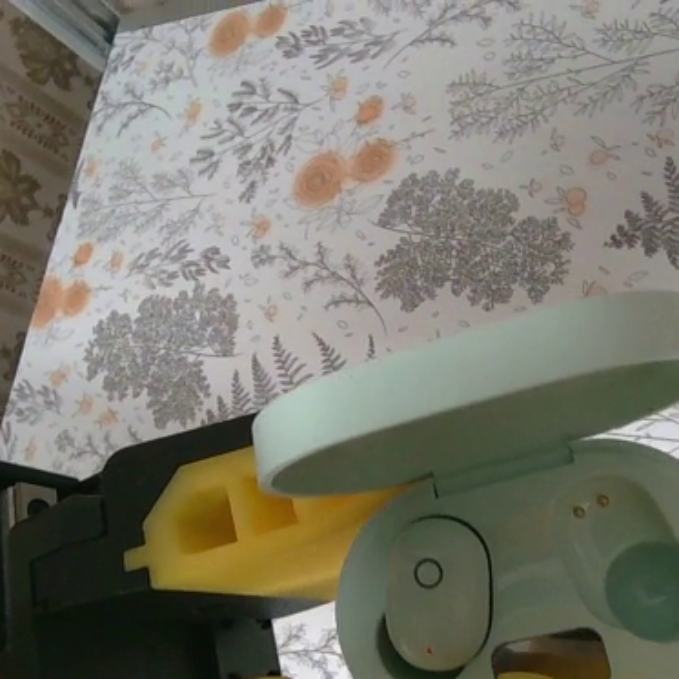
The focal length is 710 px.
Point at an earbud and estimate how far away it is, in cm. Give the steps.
Position in the image: (441, 565)
Opposite edges: (439, 517), (439, 670)
Span in pixels = 670 - 517 = 153 px
Real span ≈ 2.2 cm
Depth = focal length * real span / span in pixels = 710 * 2.2 / 153 = 10.2 cm
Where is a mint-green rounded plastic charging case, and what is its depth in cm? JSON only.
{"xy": [610, 541], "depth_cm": 10.3}
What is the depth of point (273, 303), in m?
0.475
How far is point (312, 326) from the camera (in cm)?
45.5
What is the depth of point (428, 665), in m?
0.102
